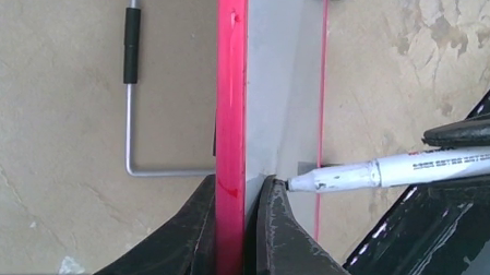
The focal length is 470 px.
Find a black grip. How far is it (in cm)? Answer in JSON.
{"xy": [132, 12], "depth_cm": 32.5}
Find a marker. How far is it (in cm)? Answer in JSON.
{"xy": [438, 165], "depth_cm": 15.3}
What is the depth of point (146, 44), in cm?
33.6
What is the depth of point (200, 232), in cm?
9.8
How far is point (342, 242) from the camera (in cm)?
41.9
